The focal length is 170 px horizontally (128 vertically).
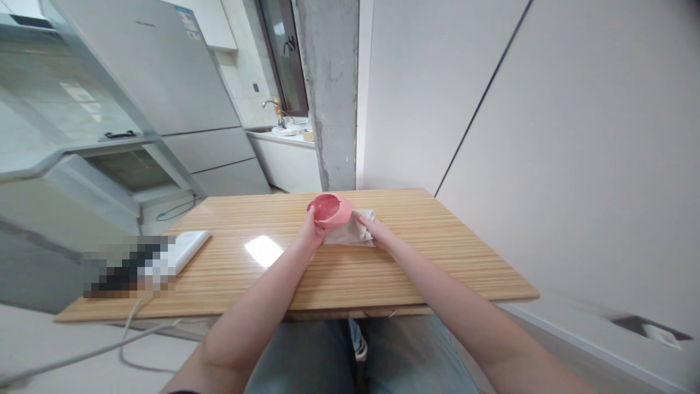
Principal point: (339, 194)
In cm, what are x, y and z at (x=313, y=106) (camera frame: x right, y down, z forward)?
(-11.2, -50.6, 73.5)

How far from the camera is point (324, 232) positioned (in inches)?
16.64

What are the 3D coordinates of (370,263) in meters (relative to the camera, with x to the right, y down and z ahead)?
(0.070, 0.203, 0.380)

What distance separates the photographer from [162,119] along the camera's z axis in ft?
3.412

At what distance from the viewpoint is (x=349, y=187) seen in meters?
0.908

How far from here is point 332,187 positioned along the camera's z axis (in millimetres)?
1016

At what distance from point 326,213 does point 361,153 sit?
1.503 ft

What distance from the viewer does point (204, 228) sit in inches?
19.36

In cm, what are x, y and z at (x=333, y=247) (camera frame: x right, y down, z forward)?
(-1.4, 17.4, 42.5)

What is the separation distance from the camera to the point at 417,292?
0.312 m

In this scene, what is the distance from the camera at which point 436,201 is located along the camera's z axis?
0.596m

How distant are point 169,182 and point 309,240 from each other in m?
3.099

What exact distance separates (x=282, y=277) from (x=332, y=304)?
0.114 metres

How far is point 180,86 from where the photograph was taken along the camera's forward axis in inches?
40.25

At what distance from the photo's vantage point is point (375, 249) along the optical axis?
16.27 inches

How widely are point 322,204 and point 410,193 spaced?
0.375m

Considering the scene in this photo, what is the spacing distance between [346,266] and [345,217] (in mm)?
142
